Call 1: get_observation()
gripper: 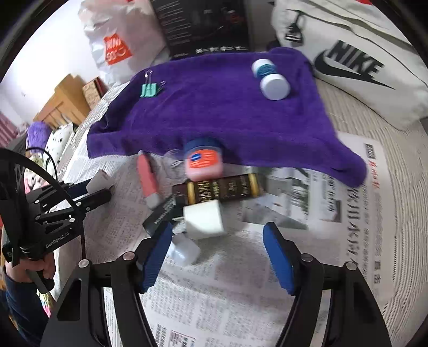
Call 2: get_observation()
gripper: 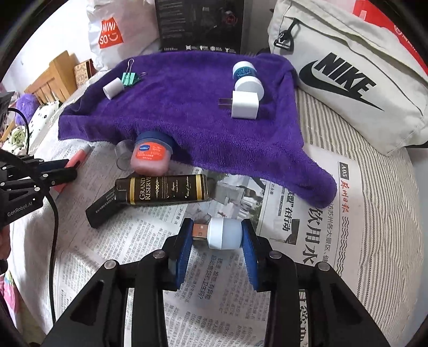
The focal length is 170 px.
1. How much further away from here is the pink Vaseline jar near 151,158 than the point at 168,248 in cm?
4 centimeters.
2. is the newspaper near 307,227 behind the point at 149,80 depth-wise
No.
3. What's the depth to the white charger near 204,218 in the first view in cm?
12 centimeters.
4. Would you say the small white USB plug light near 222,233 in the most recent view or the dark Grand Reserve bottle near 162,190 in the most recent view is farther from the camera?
The dark Grand Reserve bottle.
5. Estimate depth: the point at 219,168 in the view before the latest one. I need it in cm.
14 centimeters.
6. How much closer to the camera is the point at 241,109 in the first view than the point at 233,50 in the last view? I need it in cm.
9 centimeters.
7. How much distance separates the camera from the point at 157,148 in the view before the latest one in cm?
18 centimeters.
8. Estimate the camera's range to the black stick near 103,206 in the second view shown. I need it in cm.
12 centimeters.
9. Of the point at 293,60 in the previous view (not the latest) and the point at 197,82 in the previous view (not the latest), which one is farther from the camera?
The point at 197,82 in the previous view (not the latest).
